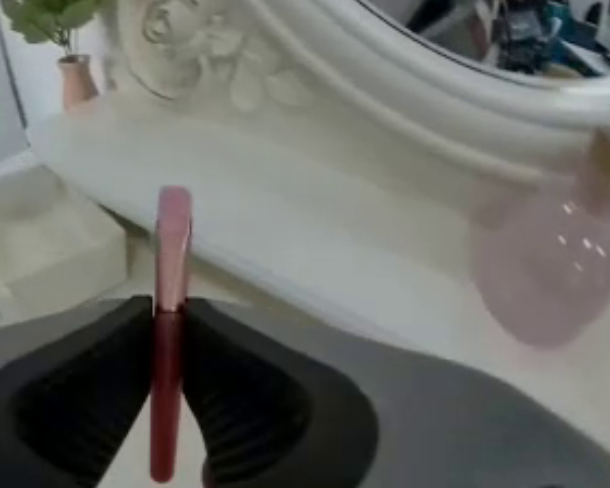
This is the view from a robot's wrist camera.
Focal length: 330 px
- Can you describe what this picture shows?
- A black gripper holds a slim pink and red brush-like object in front of a white surface with an ornate mirror frame, a small plant and a rounded pink object.
- Between the spot at 236,64 and the spot at 234,284, which is further from where the shot was taken?
- the spot at 234,284
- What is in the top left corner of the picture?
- It is a green leafy plant in a small pinkish-orange vase.
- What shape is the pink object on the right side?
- Rounded, like a bulb
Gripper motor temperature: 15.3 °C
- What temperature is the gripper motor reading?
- 15.3 °C
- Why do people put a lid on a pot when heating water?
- A lid keeps the heat in, so the water boils sooner.
- Give me the direct distance from the point at 44,232 to the spot at 377,105.
- 315 mm
- Distance, the spot at 236,64 to the spot at 275,9?
- 64 mm
